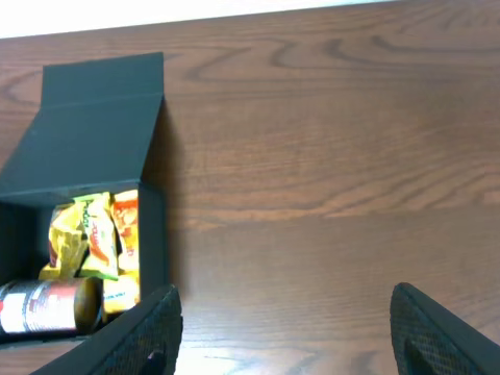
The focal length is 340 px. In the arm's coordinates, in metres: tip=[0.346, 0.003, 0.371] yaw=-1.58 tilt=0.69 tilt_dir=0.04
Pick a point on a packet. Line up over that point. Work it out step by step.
Packet: at (100, 265)
Spot straight below the gripper: (294, 283)
Error right in the picture ~ -0.253 m
Error up in the picture ~ 0.023 m
Picture right, in the arm's axes = (cos(yaw), sin(yaw)) = (cos(-1.58), sin(-1.58)) = (-0.009, -1.000)
Picture up, in the arm's axes = (-sin(yaw), cos(yaw)) = (1.000, -0.009)
Move = error right * picture right + error up * picture up = -0.253 * (-0.009, -1.000) + 0.023 * (1.000, -0.009) = (0.025, 0.253) m
Target = tip + move = (0.346, 0.003) + (0.025, 0.253) = (0.371, 0.256) m
Distance to move = sqrt(0.025**2 + 0.253**2) = 0.254 m
Lined up to begin with (within 0.02 m)? 0.254 >= 0.02, so no
